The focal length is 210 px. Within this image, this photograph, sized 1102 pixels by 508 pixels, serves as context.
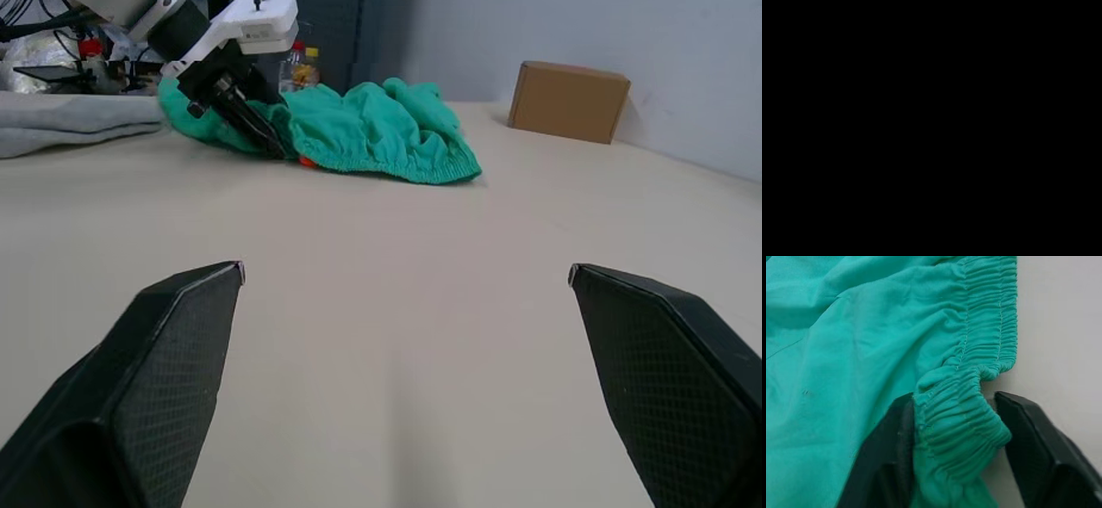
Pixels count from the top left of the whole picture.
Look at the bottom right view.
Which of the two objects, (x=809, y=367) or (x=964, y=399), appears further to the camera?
(x=809, y=367)

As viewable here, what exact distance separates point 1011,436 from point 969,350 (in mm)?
41

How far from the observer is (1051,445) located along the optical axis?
6.1cm

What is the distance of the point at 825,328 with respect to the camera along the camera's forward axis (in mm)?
113

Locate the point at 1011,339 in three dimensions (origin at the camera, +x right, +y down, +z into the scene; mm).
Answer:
(35, -19, 92)

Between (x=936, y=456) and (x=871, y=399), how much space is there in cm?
4.3

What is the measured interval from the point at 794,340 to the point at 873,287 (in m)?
0.065

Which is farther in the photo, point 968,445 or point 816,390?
point 816,390

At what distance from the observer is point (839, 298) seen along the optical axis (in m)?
0.118

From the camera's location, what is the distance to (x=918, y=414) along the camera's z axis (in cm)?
7.8

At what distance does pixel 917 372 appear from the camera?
0.323 feet

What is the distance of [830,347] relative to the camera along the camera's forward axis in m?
0.110

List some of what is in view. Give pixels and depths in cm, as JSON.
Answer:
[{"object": "elastic waistband", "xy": [960, 423], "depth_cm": 7.0}]

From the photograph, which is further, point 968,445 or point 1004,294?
point 1004,294

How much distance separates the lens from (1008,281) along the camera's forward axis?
0.317 ft

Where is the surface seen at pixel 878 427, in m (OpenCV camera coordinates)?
(-0.017, 0.015, 0.065)

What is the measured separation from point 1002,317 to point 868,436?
77 millimetres

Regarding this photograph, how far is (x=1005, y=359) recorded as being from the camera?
0.299 feet
